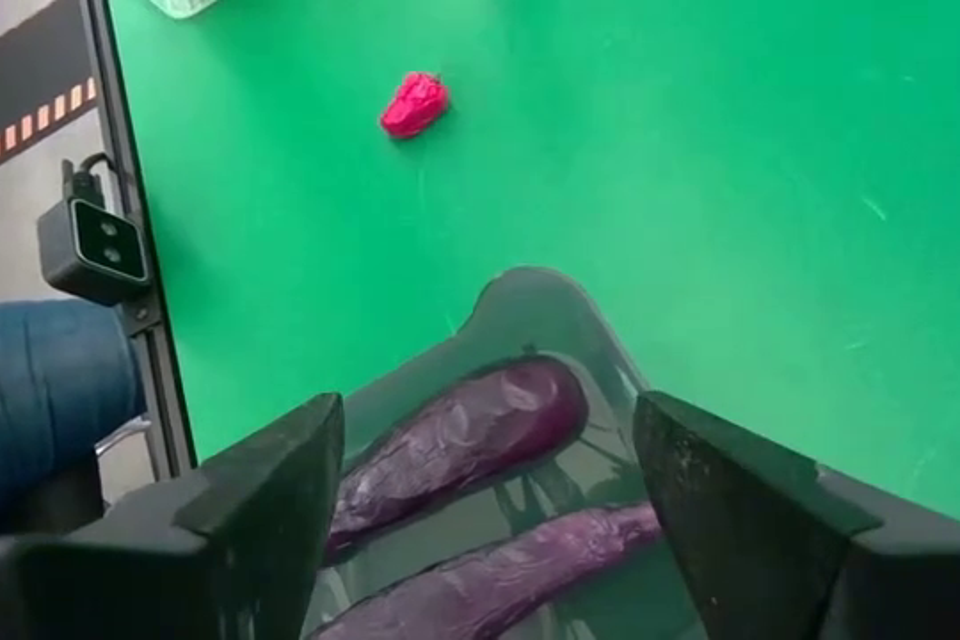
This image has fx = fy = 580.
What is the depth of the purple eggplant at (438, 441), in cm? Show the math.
True size: about 3.9 cm
Edge pixels: (421, 407), (463, 492)
Size in pixels = sqrt((463 - 421)^2 + (492 - 407)^2) = 95 px
Distance from the camera = focal length * true size / size in pixels = 580 * 3.9 / 95 = 23.8 cm
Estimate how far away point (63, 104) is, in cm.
206.8
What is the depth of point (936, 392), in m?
0.214
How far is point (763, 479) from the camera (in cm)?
7.2
